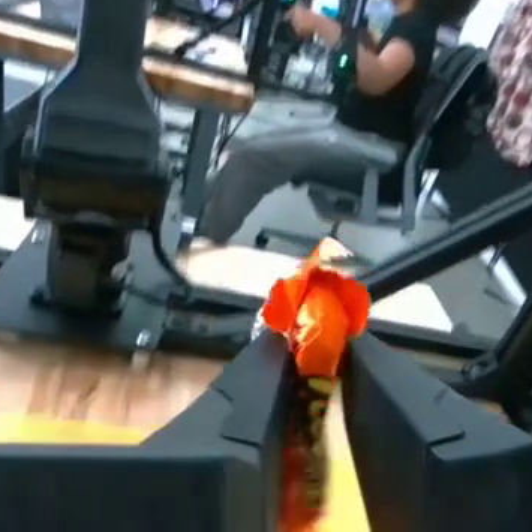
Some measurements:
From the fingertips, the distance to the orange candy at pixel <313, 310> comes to 2 centimeters.
